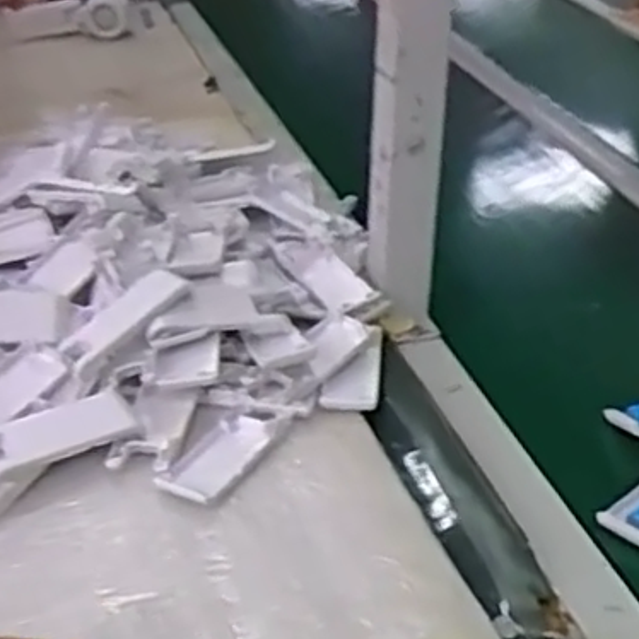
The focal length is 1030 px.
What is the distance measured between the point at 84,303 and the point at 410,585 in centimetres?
34.1

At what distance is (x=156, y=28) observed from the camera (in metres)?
1.538

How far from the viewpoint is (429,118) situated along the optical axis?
741mm

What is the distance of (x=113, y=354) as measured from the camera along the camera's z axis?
69.9 centimetres

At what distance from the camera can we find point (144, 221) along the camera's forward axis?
83.4 cm

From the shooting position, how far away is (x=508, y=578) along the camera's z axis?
0.576 meters

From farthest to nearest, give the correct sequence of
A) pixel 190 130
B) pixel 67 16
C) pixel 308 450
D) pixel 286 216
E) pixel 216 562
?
pixel 67 16, pixel 190 130, pixel 286 216, pixel 308 450, pixel 216 562

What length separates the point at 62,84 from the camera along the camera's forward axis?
132.4cm

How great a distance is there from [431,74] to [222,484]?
12.30 inches

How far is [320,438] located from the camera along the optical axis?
66.7 centimetres

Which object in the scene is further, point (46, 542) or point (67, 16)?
point (67, 16)

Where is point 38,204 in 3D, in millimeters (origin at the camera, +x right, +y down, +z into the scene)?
(-235, -95, 893)

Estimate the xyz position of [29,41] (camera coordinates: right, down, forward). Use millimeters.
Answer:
(-379, -361, 1420)

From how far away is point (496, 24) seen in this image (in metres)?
2.257

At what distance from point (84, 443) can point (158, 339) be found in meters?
0.097

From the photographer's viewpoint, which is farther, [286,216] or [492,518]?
[286,216]

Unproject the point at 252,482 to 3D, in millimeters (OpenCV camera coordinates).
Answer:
(-41, 100, 629)

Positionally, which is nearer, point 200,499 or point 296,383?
point 200,499

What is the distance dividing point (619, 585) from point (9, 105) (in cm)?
94.2

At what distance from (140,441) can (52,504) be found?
67 millimetres

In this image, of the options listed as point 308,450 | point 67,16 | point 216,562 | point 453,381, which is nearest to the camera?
point 216,562

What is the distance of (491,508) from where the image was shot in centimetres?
61.7

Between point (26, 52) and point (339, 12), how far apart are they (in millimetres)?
1377
